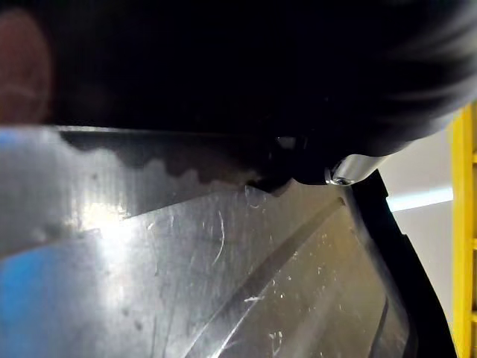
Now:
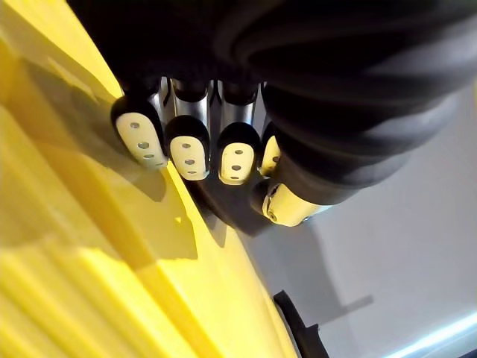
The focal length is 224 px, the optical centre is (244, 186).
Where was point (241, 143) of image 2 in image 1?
moved
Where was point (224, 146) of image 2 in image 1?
moved
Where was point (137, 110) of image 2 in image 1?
moved
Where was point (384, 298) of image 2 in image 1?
out of view
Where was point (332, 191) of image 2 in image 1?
on the gripper
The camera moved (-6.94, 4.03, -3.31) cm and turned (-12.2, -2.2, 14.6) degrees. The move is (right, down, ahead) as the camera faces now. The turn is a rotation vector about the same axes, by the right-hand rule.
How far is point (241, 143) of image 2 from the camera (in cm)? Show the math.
Same point in image 1: it moved, so can't triangulate
Depth by eye ≈ 10.0 cm
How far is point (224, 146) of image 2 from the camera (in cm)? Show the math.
Same point in image 1: it moved, so can't triangulate
Depth by eye ≈ 10.3 cm
